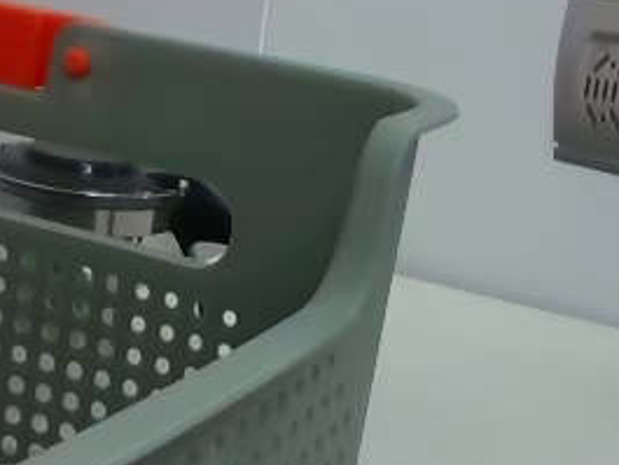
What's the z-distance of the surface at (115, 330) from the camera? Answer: From the viewpoint of this photo, the surface at (115, 330) is 41.9cm away.
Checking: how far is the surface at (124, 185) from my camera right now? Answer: The surface at (124, 185) appears at a camera distance of 56.0cm.
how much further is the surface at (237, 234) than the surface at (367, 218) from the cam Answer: From the viewpoint, the surface at (237, 234) is farther than the surface at (367, 218) by approximately 9.8cm.
